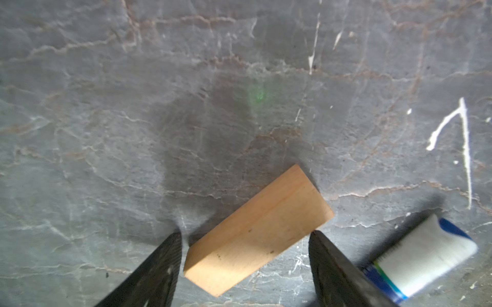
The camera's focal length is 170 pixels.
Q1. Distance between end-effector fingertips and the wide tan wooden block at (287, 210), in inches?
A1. 1.4 in

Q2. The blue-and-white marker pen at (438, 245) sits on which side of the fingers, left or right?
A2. right

